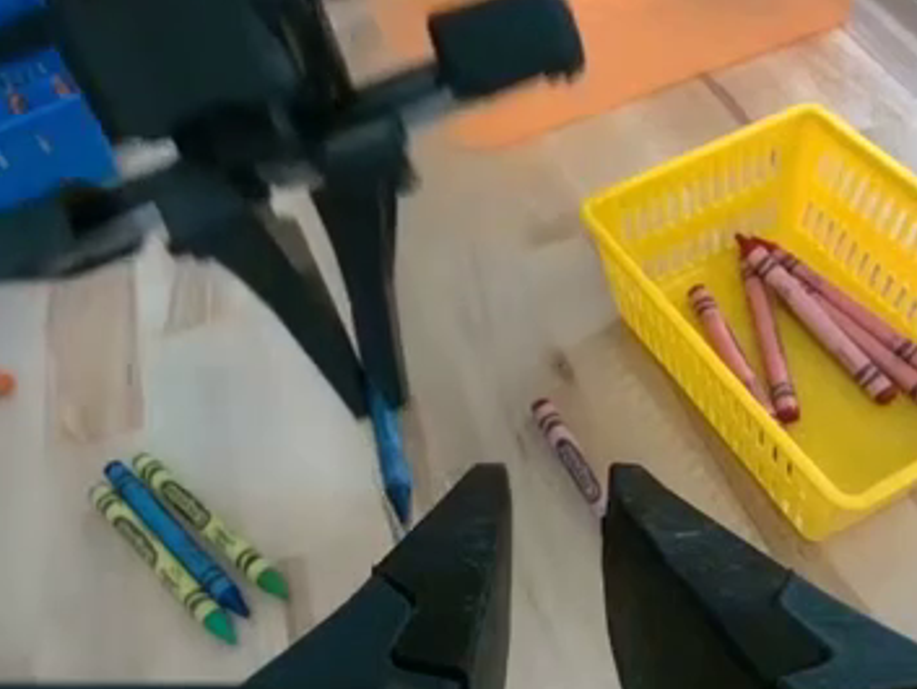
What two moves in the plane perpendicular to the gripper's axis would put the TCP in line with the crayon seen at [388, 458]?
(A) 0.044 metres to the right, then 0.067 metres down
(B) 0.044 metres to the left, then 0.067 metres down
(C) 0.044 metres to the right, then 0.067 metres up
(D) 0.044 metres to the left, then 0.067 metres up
B

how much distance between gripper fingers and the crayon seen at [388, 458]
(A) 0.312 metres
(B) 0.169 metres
B

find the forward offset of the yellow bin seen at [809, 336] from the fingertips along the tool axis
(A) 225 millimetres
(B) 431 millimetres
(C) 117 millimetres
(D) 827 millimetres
A

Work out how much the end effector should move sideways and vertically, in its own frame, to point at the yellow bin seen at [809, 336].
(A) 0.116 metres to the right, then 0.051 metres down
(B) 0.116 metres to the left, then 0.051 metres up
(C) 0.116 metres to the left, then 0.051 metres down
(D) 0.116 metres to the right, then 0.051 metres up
A

